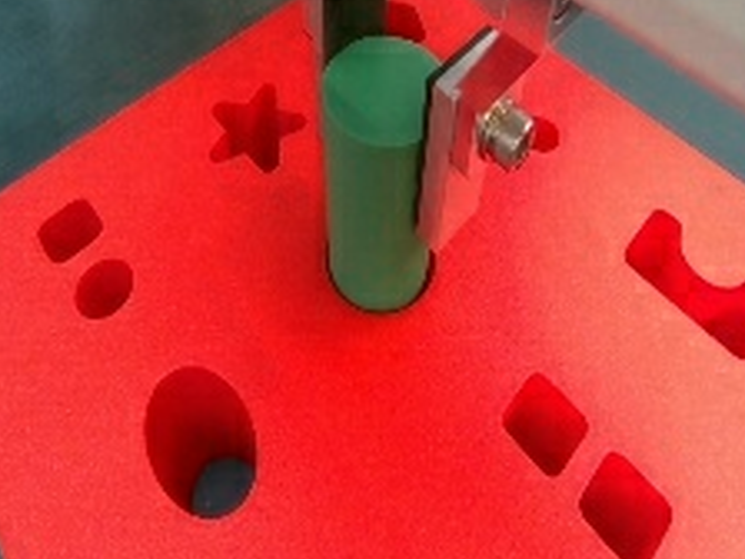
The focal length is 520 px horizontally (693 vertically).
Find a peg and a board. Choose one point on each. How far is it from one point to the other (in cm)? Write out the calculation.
Peg: pixel (377, 178), depth ≈ 12.6 cm
Board: pixel (144, 291), depth ≈ 16.3 cm
Difference across the image ≈ 7.5 cm
Depth difference = 16.3 - 12.6 = 3.7 cm
Straight-line distance = √(difference across the image² + depth difference²) = √(7.5² + 3.7²) = 8.4 cm
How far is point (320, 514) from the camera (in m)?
0.13
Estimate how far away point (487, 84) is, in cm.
10.5
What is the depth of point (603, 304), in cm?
16.1
